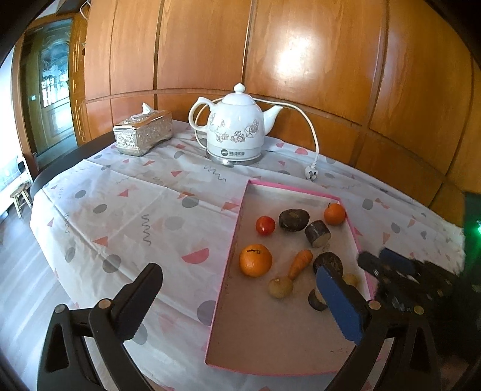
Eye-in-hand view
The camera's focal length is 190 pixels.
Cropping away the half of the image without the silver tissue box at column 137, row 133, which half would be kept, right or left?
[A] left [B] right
[A]
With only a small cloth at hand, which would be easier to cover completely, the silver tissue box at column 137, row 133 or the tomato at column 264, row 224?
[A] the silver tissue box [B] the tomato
[B]
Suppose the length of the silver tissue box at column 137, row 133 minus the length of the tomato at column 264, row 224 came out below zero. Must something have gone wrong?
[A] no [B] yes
[B]
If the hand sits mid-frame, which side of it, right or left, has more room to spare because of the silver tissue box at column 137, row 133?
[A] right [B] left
[A]
